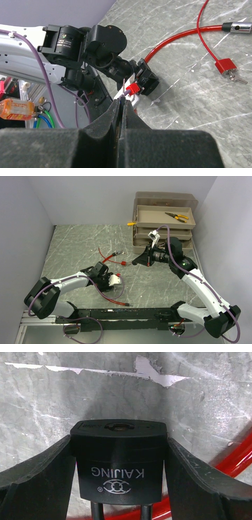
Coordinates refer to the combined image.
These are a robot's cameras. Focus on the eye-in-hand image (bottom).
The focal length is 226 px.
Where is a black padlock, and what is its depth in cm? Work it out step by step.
Location: (118, 460)
Opposite edges: (78, 478), (162, 478)
Apparent size = 162 - 78 = 84 px
Actual size: about 5.0 cm
Depth = focal length * actual size / apparent size = 226 * 5.0 / 84 = 13.5 cm
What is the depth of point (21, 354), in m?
0.142
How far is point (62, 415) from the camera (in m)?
0.153
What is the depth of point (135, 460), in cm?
12.7
